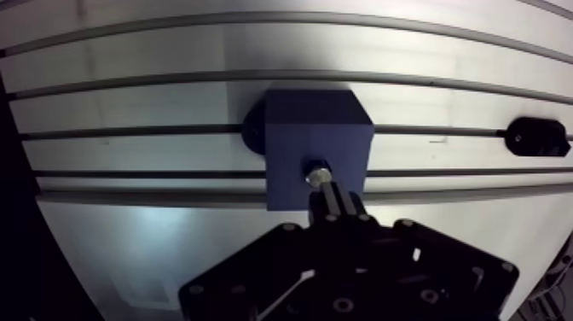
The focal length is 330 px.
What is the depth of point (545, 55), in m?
0.248
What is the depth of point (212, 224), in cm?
34.1
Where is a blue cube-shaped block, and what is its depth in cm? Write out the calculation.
Location: (319, 127)
Endpoints: (266, 150), (369, 148)
Apparent size = √((369 − 266)² + (150 − 148)²) = 103 px
Actual size ≈ 7.3 cm
Depth = focal length × actual size ÷ apparent size = 330 × 7.3 ÷ 103 = 23.4 cm
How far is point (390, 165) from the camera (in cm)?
31.6
